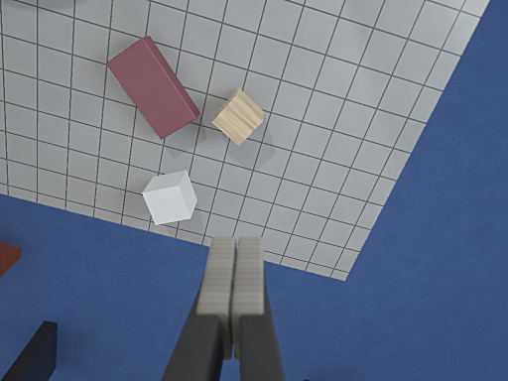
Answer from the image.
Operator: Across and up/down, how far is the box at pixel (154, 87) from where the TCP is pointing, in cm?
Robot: 8.6 to the left, then 1.8 up
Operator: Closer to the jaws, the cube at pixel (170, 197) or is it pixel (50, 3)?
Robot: cube at pixel (170, 197)
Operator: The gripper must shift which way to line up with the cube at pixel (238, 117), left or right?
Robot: left
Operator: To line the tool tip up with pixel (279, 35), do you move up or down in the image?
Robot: up
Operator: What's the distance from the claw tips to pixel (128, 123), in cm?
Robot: 26.4
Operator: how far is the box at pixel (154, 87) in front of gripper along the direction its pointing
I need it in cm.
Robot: 21.2
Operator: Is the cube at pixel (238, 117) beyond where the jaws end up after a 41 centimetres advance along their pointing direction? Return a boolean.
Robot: False
